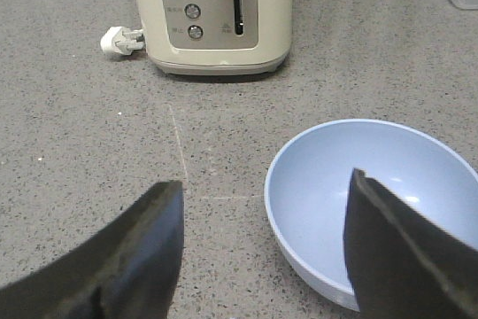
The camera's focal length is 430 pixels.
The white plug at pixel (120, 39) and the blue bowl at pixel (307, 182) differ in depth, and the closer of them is the blue bowl.
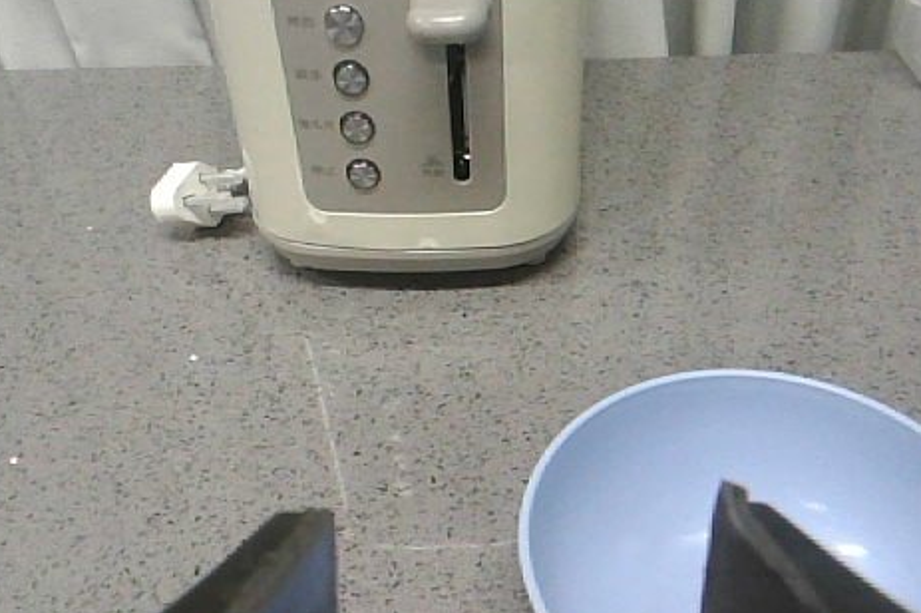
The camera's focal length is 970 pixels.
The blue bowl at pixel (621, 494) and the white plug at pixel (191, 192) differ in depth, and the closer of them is the blue bowl.
